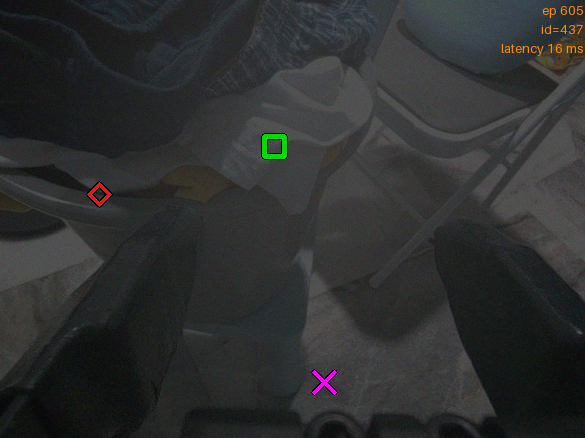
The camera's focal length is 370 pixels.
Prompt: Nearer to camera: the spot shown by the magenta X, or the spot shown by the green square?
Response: Pretty sure it's the spot shown by the green square.

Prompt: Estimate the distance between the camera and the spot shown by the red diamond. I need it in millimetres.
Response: Estimated at 216 mm.

